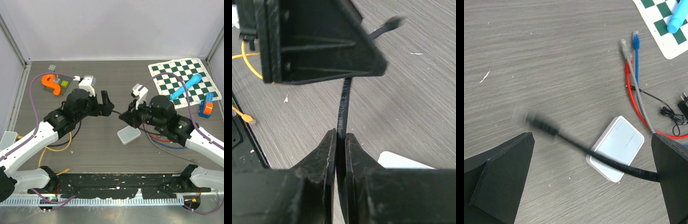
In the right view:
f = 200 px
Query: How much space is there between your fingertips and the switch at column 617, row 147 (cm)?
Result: The switch at column 617, row 147 is 22.3 centimeters away.
